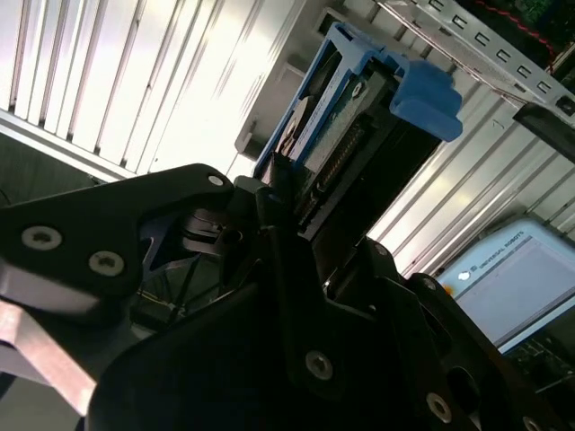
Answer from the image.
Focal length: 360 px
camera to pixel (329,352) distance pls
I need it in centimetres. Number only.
7

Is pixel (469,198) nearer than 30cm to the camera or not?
Nope.

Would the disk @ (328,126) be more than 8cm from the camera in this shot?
Yep.

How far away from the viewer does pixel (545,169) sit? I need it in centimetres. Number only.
50

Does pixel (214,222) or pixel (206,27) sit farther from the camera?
pixel (206,27)

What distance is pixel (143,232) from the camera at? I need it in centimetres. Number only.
9

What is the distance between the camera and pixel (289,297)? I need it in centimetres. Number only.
8

